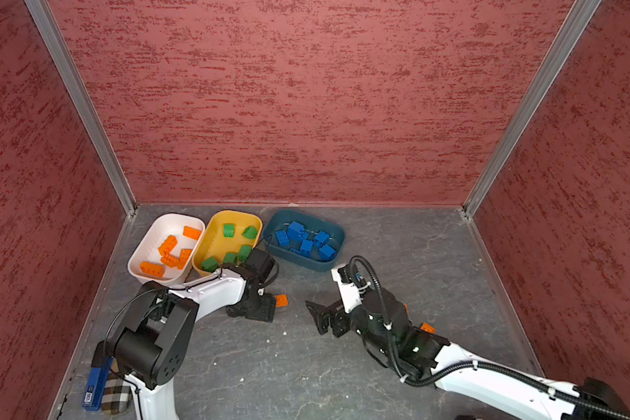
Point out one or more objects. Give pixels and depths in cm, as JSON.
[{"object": "blue stapler", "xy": [95, 384], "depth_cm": 82.2}]
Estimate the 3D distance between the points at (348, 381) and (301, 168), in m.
0.643
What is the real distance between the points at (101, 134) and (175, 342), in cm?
80.0
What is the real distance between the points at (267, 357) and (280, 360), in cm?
3.5
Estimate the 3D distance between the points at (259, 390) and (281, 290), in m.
0.283
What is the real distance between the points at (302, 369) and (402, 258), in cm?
46.7
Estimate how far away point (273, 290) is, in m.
1.032
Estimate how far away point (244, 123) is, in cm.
101.6
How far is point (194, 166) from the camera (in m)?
1.148
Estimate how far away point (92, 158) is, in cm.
105.2
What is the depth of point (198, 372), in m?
0.883
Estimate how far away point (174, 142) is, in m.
1.072
